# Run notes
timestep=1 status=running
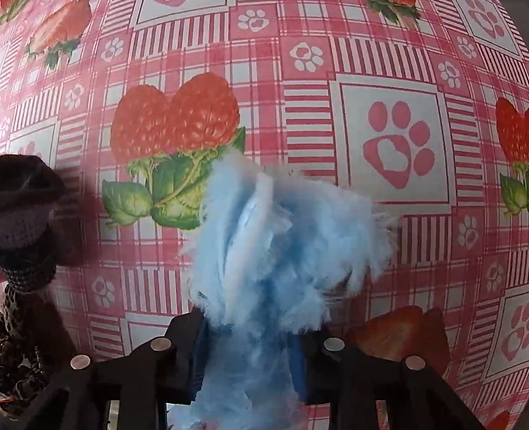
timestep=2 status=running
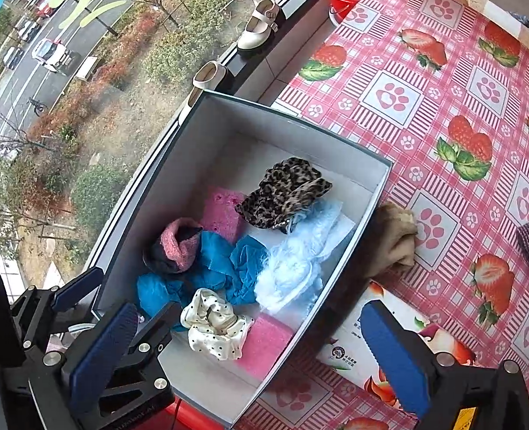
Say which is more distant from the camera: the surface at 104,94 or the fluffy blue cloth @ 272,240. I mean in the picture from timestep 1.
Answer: The surface at 104,94.
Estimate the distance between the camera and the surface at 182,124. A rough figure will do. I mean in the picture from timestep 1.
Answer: 13 centimeters.
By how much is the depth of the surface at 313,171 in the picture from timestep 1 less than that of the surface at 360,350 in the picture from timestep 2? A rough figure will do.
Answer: 9 centimeters.
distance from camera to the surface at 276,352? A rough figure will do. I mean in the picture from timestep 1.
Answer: 9 centimeters.
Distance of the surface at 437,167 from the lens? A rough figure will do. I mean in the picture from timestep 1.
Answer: 12 centimeters.
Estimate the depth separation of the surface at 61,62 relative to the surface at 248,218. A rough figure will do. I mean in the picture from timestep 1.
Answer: 5 centimeters.
